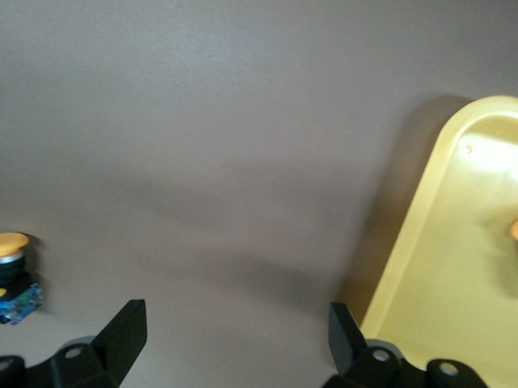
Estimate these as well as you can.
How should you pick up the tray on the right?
Grip it by its raised rim and keep it level so that anything inside doesn't slide or spill.

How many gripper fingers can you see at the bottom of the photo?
There are two gripper fingers visible.

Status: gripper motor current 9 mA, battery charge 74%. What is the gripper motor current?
9 mA

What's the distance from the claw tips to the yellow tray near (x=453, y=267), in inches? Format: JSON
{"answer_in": 8.1}

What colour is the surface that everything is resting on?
The surface is grey.

